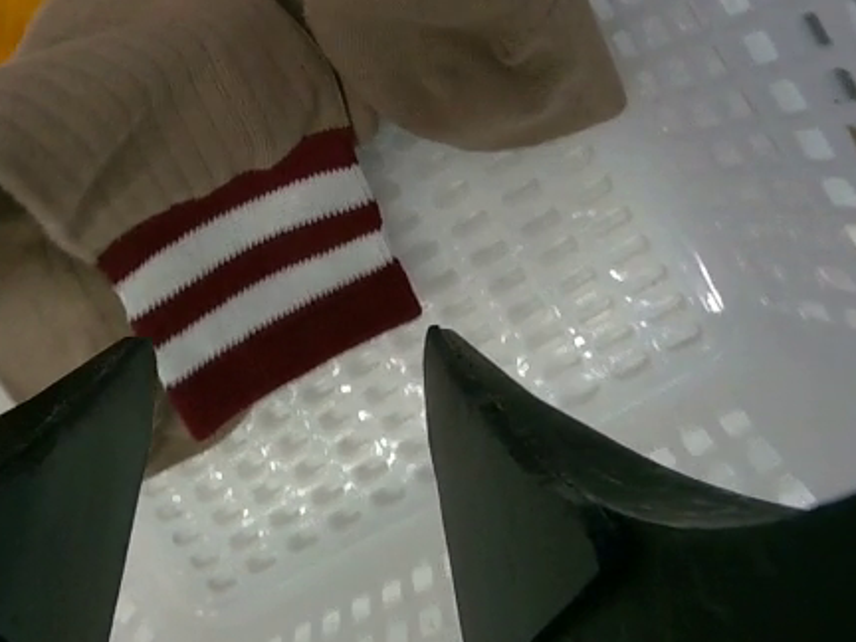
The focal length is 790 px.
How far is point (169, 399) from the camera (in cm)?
20.1
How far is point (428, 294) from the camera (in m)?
0.223
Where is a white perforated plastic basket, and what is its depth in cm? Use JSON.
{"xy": [710, 272], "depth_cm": 20.7}
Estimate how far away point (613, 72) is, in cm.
18.4
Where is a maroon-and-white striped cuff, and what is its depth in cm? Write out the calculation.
Position in the image: (256, 280)
Endpoints: (219, 188), (314, 367)
Size in the image = sqrt((314 - 219)^2 + (367 - 188)^2) = 203 px
Physical size: about 5.3 cm
Depth = focal length * physical size / size in the image = 790 * 5.3 / 203 = 20.6 cm
